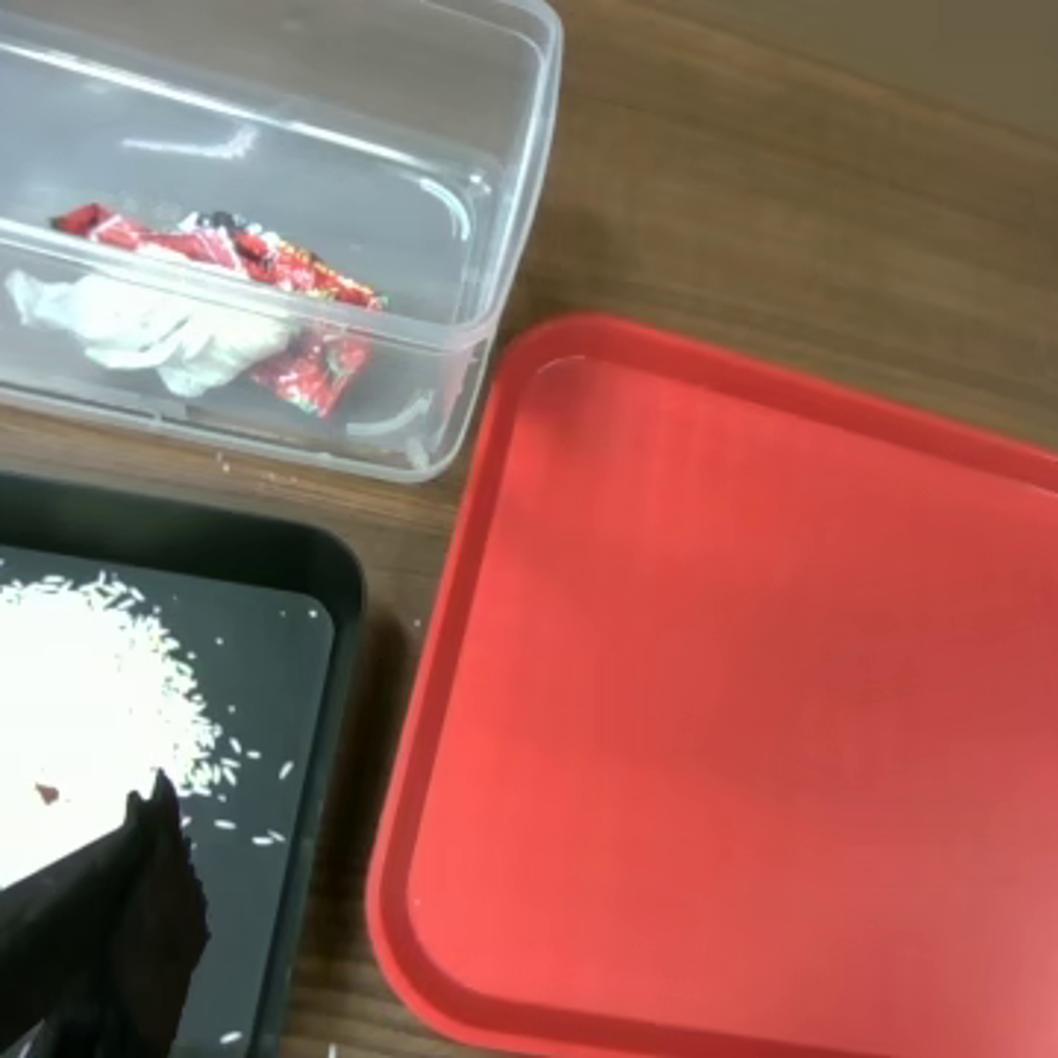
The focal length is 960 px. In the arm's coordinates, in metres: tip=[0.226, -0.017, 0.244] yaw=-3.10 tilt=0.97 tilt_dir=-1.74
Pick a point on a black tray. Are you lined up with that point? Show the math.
Black tray: pixel (57, 527)
Spot straight below the gripper: (428, 977)
Offset right in the image ≈ -0.142 m
Offset up in the image ≈ 0.137 m
Image right, in the arm's axes = (cos(yaw), sin(yaw)) = (cos(-3.10), sin(-3.10)) = (-0.999, -0.042)
Image up, in the arm's axes = (-sin(yaw), cos(yaw)) = (0.042, -0.999)
Move = offset right × image right + offset up × image up = -0.142 × (-0.999, -0.042) + 0.137 × (0.042, -0.999) = (0.148, -0.131) m
Target = tip + move = (0.226, -0.017) + (0.148, -0.131) = (0.374, -0.148) m
Length of the move = √(0.148² + (-0.131)²) = 0.198 m
Lined up (within 0.02 m)? 0.198 ≥ 0.02, so no
